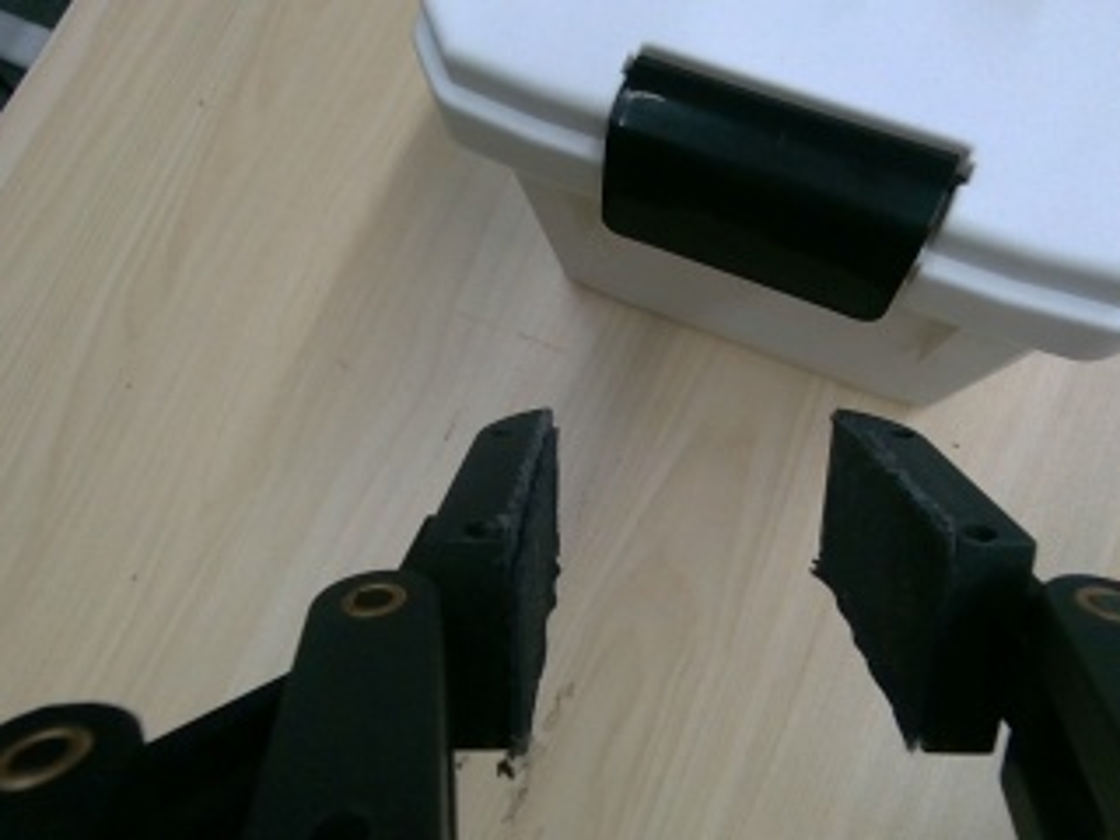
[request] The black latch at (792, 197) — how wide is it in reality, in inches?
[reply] Approximately 1.4 in.
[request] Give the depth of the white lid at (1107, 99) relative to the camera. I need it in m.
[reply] Approximately 0.145 m.
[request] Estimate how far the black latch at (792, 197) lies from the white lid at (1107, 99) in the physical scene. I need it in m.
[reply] Approximately 0.063 m.
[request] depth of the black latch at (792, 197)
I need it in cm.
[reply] Approximately 14.9 cm.
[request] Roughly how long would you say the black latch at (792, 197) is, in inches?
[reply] Approximately 2.6 in.
